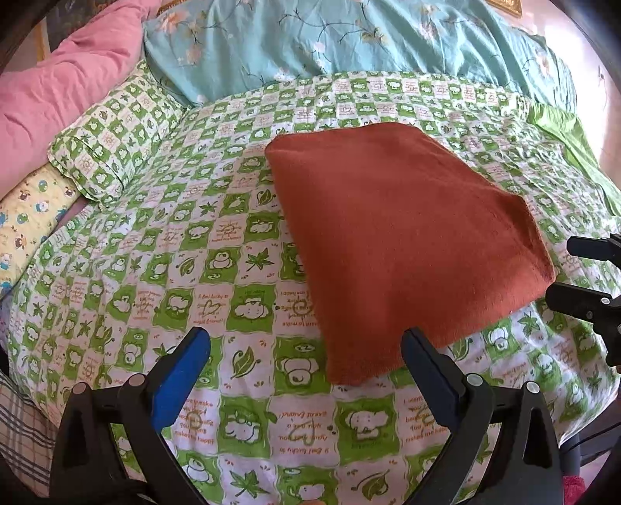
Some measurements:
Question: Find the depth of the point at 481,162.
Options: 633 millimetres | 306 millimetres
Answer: 306 millimetres

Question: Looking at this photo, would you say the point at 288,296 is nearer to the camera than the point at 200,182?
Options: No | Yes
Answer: Yes

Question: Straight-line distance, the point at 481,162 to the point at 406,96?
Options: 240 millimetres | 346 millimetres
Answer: 240 millimetres

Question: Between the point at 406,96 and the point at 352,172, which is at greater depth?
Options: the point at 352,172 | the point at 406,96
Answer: the point at 406,96

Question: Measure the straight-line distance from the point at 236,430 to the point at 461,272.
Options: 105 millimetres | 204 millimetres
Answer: 204 millimetres

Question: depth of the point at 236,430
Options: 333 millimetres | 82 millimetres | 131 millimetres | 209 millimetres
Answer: 131 millimetres

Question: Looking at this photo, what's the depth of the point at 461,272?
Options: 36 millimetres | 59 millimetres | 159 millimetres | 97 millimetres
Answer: 159 millimetres

